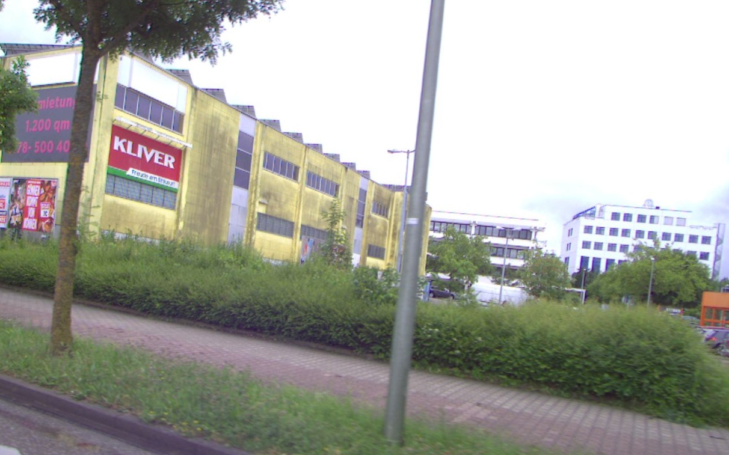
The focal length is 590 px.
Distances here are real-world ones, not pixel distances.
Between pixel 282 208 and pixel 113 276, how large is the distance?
32.2 meters

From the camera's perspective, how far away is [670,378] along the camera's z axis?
9.53m

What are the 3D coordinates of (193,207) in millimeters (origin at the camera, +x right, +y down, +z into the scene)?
(-10829, -1234, 36715)

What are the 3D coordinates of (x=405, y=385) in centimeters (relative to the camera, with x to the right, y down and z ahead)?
(36, 136, 531)

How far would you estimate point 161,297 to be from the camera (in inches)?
527

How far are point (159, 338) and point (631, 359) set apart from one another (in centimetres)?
802

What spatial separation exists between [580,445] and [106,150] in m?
28.4

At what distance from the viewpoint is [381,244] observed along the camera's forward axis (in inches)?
2597

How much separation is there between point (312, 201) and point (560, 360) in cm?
4178

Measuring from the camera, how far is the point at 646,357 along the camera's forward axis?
9.76m

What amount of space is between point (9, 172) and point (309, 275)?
26.6 meters

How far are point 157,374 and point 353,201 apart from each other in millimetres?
52495

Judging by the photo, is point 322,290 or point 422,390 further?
point 322,290

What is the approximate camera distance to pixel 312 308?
477 inches

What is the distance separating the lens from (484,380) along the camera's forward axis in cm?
1046

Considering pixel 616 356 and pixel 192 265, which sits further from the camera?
pixel 192 265

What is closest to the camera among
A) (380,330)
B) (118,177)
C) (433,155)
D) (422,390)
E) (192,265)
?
(433,155)

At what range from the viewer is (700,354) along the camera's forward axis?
32.1 feet

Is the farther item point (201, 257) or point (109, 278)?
point (201, 257)

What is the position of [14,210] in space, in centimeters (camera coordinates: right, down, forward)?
(-1827, -93, 2909)

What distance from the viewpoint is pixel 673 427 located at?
8.48m

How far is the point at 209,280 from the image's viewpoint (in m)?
13.8

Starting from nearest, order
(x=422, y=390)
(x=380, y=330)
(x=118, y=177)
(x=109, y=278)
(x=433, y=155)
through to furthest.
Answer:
1. (x=433, y=155)
2. (x=422, y=390)
3. (x=380, y=330)
4. (x=109, y=278)
5. (x=118, y=177)
